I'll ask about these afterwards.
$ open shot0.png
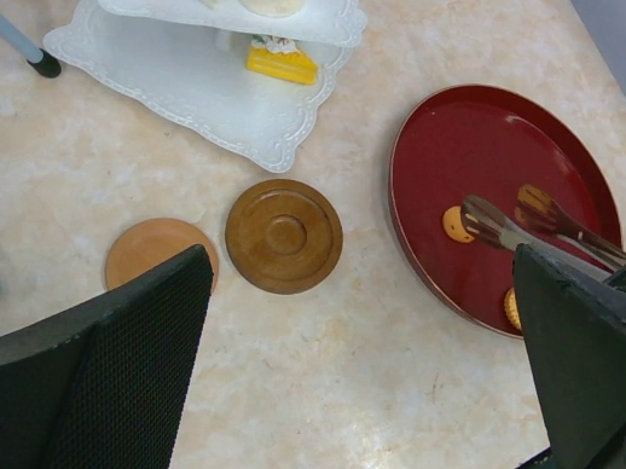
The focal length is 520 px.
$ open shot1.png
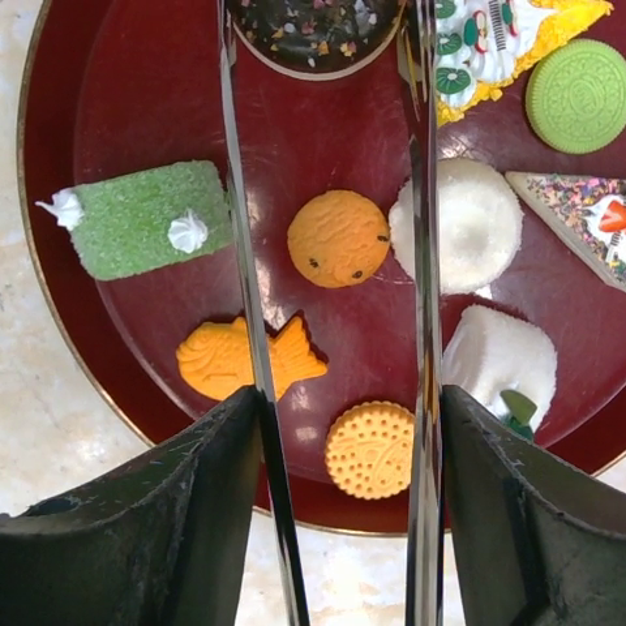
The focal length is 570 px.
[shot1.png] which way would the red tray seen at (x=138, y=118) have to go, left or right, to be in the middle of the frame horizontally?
right

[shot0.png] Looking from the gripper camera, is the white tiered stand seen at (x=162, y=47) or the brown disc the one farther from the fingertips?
white tiered stand

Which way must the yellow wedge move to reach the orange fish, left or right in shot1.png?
left

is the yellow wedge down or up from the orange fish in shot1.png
up

